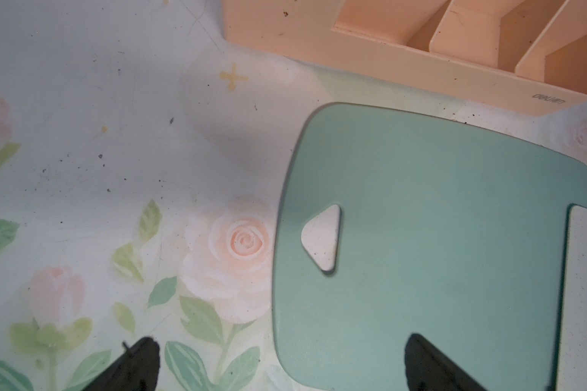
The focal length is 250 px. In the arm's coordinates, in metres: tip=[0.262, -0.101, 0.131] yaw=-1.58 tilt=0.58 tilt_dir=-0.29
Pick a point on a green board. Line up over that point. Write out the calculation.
Green board: pixel (454, 198)
Spot straight below the gripper: (258, 261)
Error right in the image ≈ 0.189 m
Error up in the image ≈ 0.051 m
Image right, in the arm's axes = (cos(yaw), sin(yaw)) = (cos(-1.58), sin(-1.58)) = (-0.009, -1.000)
Image up, in the arm's axes = (-sin(yaw), cos(yaw)) = (1.000, -0.009)
Move = error right × image right + error up × image up = 0.189 × (-0.009, -1.000) + 0.051 × (1.000, -0.009) = (0.049, -0.189) m
Target = tip + move = (0.262, -0.101) + (0.049, -0.189) = (0.311, -0.290) m
Length of the move = √(0.049² + (-0.189)²) = 0.195 m
Lined up to begin with (within 0.02 m)? 0.195 ≥ 0.02, so no
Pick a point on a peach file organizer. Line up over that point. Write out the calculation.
Peach file organizer: pixel (507, 29)
Spot straight below the gripper: (258, 261)
Error right in the image ≈ 0.214 m
Error up in the image ≈ 0.190 m
Image right, in the arm's axes = (cos(yaw), sin(yaw)) = (cos(-1.58), sin(-1.58)) = (-0.009, -1.000)
Image up, in the arm's axes = (-sin(yaw), cos(yaw)) = (1.000, -0.009)
Move = error right × image right + error up × image up = 0.214 × (-0.009, -1.000) + 0.190 × (1.000, -0.009) = (0.188, -0.216) m
Target = tip + move = (0.262, -0.101) + (0.188, -0.216) = (0.450, -0.317) m
Length of the move = √(0.188² + (-0.216)²) = 0.286 m
Lined up to begin with (within 0.02 m)? 0.286 ≥ 0.02, so no
